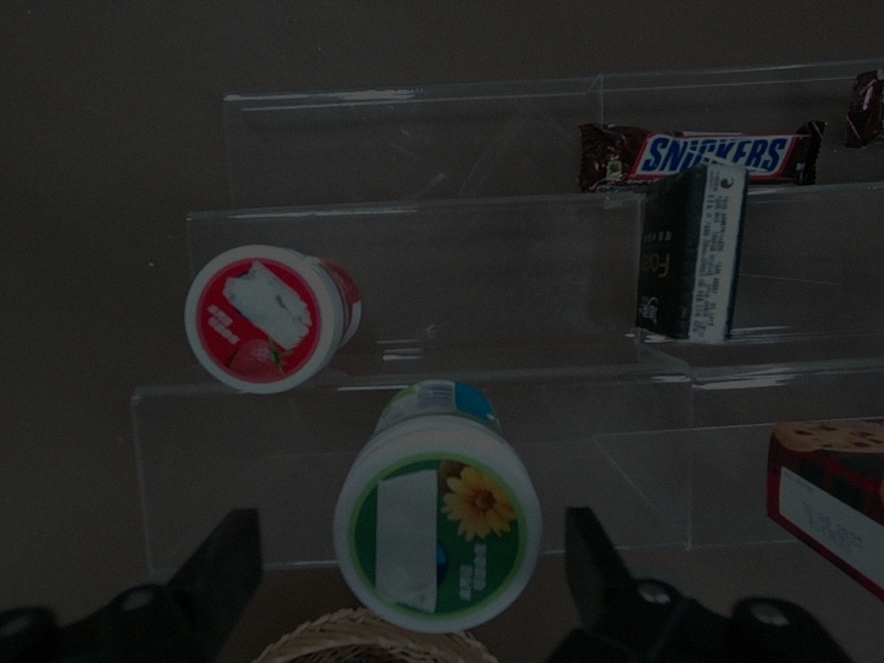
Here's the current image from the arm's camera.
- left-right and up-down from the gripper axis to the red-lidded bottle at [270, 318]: 5 cm left; 5 cm up
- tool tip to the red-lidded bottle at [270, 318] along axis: 4 cm
